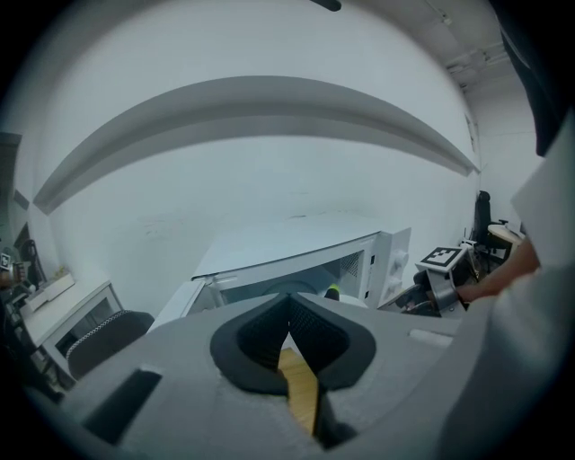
**Question:** Looking at this photo, what's the depth of the spot at x=179, y=205?
**Answer:** 18.3 in

**Question:** Guess how far the spot at x=259, y=187 is from the lens.
**Answer:** 20.8 in

**Question:** Do you think the spot at x=331, y=240 or the spot at x=323, y=324 is closer to the camera?
**Answer:** The spot at x=323, y=324

